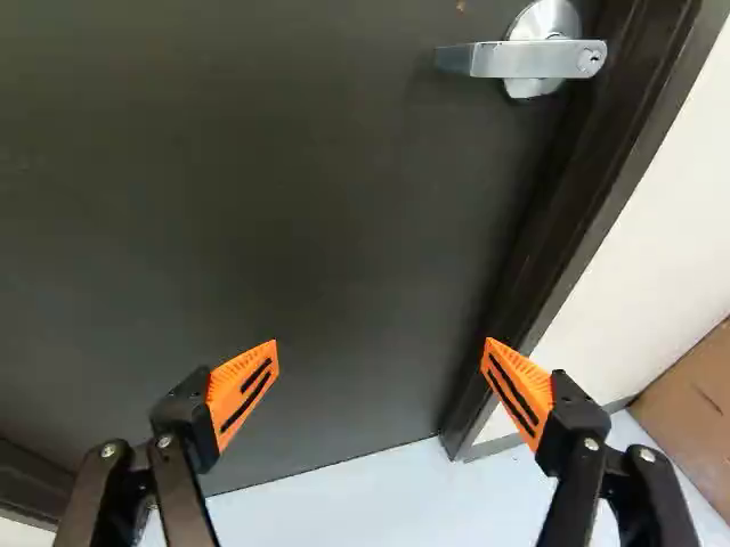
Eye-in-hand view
**Question:** Could you estimate how far point (504, 487) is from the camera in inches? Just the number.
**Answer:** 33.1

**Question:** Judging by depth only, is point (121, 482) nearer to the viewer than point (84, 41)? Answer yes or no.
**Answer:** Yes

**Question:** Find the distance between point (154, 112) and the camera. [inches] Just the number.
**Answer:** 9.2

**Question:** What's nearer the camera in this picture, point (219, 130) or point (512, 527)?
**Answer:** point (219, 130)

